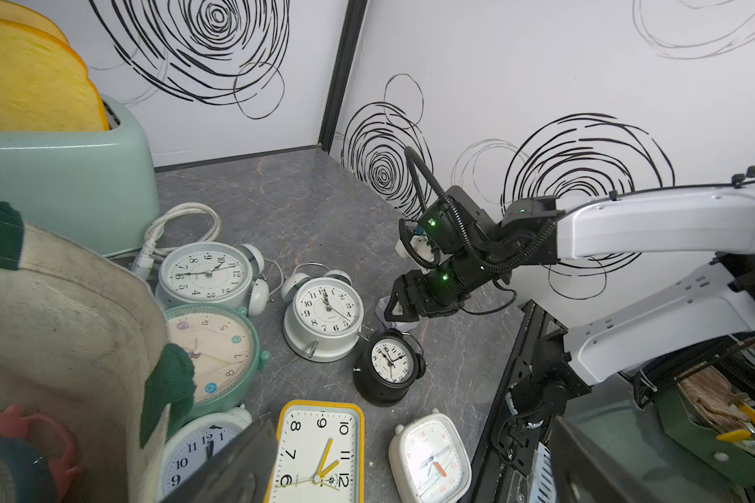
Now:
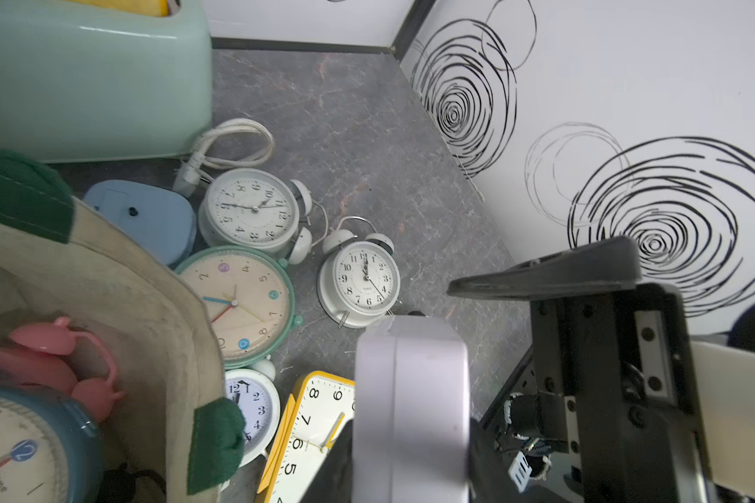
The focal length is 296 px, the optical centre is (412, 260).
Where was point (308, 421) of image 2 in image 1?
[294, 455]
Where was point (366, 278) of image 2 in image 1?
[329, 308]
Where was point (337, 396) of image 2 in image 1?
[322, 423]
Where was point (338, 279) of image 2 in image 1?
[301, 314]
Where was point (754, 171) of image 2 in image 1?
[614, 124]
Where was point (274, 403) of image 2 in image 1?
hidden
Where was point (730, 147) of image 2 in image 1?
[589, 114]
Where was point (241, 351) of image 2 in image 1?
[208, 396]
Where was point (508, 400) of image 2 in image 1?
[508, 392]
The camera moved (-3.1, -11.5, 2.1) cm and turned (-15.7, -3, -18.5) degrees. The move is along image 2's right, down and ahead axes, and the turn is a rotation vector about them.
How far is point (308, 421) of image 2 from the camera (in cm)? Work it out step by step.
In image 1: (294, 455)
Lens distortion: small, but non-square pixels can throw off triangulation
Depth ≈ 33.6 cm
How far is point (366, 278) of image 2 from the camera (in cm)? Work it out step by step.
In image 1: (329, 308)
Lens distortion: small
Corrected for the turn = (329, 308) rotated by (15.7, 3, 18.5) degrees = (347, 201)
Shift in y = 201 − 278 = -77 px
Pixels from centre = 201 − 260 = -59 px
Depth = (focal length × move down − pixels from centre × move ahead) ÷ shift = (296 × (-11.5) − (-59) × 2.1) ÷ (-77) = (-3404 − (-123.9)) ÷ (-77) = -3280.1 ÷ (-77) = 42.6 cm
